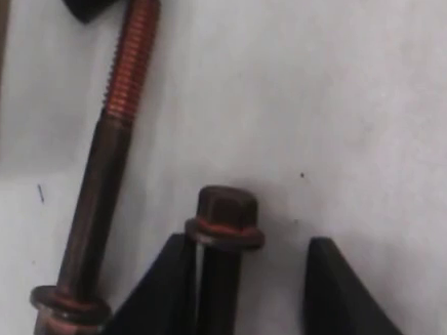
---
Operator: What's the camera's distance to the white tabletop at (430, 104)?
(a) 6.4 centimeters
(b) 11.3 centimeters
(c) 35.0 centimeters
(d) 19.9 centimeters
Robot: b
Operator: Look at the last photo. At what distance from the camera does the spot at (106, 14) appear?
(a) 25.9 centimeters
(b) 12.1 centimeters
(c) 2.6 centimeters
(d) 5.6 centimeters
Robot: b
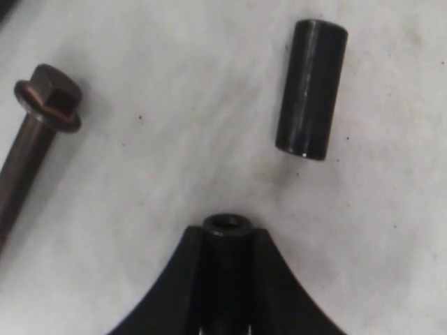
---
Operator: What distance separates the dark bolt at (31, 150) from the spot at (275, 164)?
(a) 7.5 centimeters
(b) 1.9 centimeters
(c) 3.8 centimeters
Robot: a
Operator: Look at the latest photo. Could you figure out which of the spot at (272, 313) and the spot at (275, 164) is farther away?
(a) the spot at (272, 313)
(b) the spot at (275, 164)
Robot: b
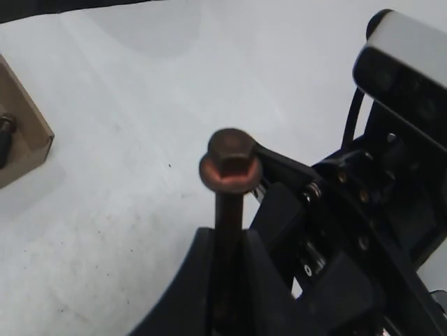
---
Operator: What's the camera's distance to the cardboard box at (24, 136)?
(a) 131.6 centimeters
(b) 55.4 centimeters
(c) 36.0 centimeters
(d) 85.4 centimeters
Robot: c
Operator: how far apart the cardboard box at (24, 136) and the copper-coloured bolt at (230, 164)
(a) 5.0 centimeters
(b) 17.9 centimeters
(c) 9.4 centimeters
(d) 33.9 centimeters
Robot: d
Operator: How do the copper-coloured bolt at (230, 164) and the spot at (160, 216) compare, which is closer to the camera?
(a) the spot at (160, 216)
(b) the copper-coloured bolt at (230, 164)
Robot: b
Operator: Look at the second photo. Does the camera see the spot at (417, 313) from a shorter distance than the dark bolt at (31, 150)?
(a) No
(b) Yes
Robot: a
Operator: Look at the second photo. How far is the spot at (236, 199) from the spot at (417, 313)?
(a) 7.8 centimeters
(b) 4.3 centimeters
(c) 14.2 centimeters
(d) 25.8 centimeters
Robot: a
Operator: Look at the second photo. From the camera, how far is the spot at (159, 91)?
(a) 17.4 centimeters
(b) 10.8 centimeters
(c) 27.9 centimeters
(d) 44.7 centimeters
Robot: b
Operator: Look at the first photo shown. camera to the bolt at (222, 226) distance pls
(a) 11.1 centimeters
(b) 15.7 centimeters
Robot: a
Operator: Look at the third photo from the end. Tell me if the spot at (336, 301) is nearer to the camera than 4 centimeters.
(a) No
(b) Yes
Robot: a
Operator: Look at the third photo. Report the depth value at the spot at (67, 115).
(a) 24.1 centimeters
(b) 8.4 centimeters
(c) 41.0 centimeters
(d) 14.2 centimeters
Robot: c
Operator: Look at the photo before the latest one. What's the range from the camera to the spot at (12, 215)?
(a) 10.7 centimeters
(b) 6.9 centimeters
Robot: a
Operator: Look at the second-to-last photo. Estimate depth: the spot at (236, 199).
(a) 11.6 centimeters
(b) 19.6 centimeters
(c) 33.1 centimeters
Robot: a
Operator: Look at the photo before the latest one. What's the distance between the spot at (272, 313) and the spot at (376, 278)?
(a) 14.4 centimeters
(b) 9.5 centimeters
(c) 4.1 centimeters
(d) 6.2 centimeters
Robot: d
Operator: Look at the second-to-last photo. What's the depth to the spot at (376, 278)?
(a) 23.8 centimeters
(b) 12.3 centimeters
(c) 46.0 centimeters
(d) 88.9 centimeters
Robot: b
